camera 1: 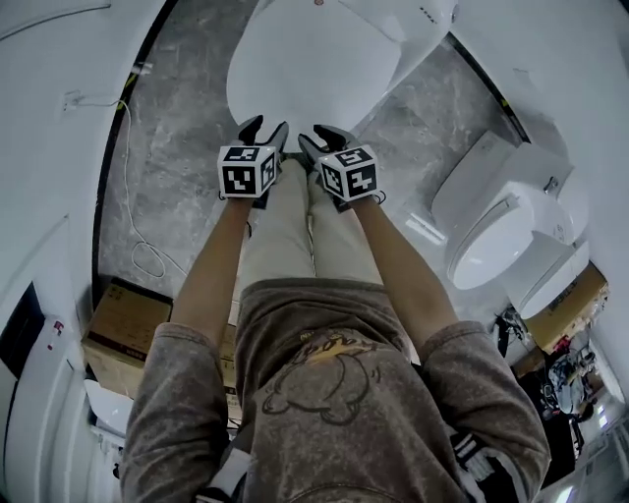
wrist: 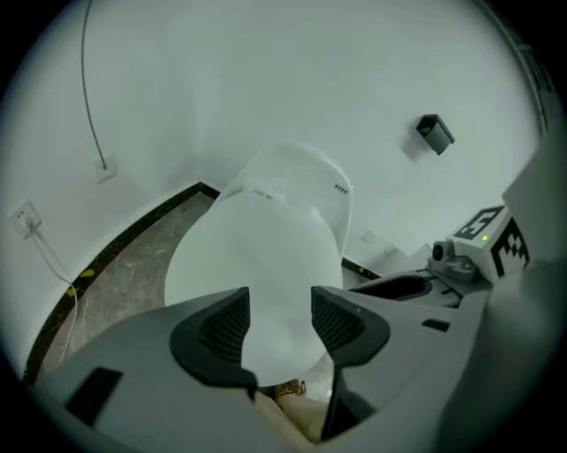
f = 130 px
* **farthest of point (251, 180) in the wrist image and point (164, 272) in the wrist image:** point (164, 272) in the wrist image
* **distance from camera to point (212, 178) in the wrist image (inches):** 34.8
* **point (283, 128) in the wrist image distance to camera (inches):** 23.8
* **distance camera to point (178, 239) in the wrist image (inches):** 25.2
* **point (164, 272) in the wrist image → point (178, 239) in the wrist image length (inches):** 8.0
